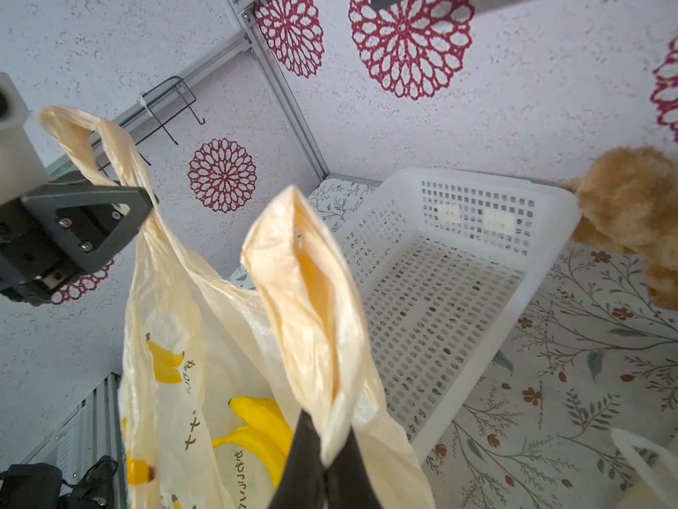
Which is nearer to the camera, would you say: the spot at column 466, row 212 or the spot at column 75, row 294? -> the spot at column 466, row 212
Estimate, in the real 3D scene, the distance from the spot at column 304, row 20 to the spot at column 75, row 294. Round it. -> 70 centimetres
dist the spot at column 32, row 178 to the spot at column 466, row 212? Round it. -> 48 centimetres
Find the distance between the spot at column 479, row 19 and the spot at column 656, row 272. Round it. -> 33 centimetres
